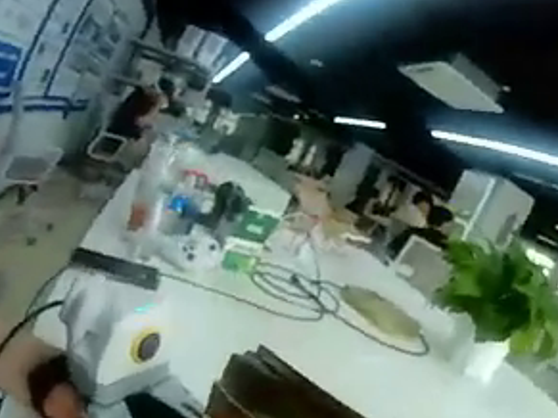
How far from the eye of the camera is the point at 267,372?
19.8 cm

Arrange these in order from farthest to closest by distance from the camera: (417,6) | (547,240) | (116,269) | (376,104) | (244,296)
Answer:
1. (376,104)
2. (547,240)
3. (417,6)
4. (244,296)
5. (116,269)

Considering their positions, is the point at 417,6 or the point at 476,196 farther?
the point at 476,196

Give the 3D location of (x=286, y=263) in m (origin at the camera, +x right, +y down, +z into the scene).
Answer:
(0.022, 0.151, 1.128)

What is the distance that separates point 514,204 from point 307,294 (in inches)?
185.41

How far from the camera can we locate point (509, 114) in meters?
3.806

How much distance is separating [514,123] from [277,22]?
298.6cm

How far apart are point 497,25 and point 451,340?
2.835 meters

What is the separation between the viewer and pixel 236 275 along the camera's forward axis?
0.870 m

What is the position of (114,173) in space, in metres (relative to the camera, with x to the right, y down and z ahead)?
(-2.030, -0.534, 4.715)

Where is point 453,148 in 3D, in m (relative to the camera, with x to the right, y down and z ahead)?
(2.281, -0.904, 5.158)

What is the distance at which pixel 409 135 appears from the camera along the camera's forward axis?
17.970 ft

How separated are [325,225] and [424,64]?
2.885m

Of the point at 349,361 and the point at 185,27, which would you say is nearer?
the point at 349,361

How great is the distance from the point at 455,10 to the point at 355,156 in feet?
9.225

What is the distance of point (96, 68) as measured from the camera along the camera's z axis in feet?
16.955

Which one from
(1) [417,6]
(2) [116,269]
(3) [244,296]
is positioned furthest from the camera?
(1) [417,6]

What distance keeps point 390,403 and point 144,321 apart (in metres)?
0.449

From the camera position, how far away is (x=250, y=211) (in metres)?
0.841

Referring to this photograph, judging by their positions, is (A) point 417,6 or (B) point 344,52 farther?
(B) point 344,52

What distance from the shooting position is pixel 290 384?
0.193 metres

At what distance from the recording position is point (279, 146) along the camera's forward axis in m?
5.752

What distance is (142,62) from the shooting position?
5843 mm
